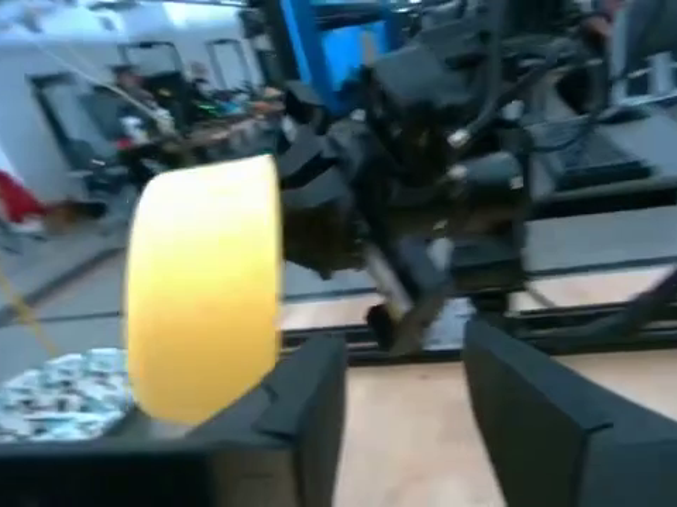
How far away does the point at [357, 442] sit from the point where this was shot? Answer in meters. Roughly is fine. 0.51
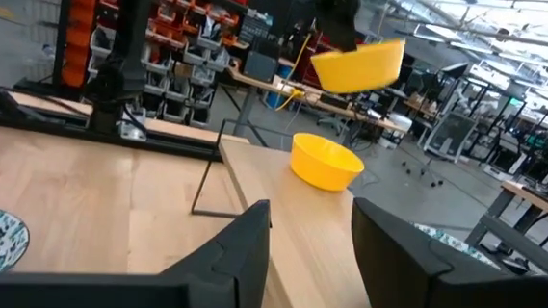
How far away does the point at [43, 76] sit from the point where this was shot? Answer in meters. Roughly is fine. 2.56
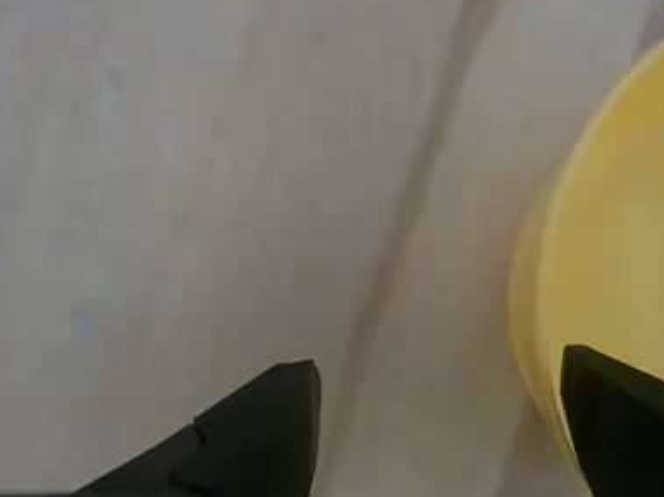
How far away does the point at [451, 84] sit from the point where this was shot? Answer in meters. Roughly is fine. 0.15
